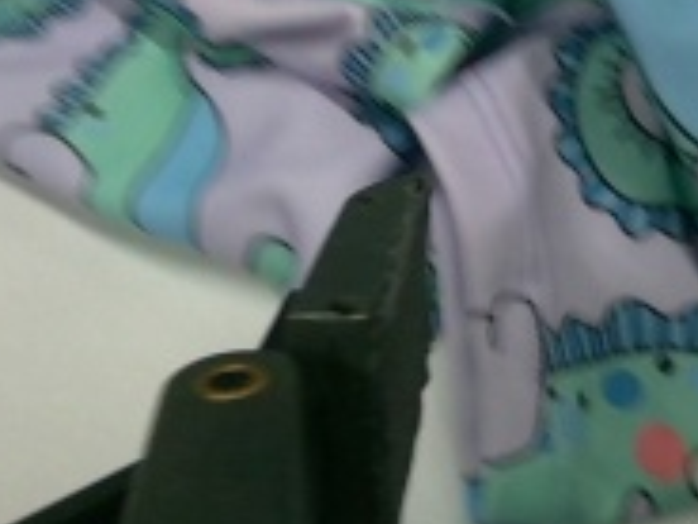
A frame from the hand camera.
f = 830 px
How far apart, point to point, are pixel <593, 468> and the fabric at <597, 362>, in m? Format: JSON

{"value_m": 0.017}

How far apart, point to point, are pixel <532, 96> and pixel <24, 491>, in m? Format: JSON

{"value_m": 0.106}

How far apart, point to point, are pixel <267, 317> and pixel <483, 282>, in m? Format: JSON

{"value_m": 0.038}

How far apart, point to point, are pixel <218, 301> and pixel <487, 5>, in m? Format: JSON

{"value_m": 0.076}

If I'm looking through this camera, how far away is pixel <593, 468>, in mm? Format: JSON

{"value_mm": 126}

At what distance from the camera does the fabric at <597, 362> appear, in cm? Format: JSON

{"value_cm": 13.1}

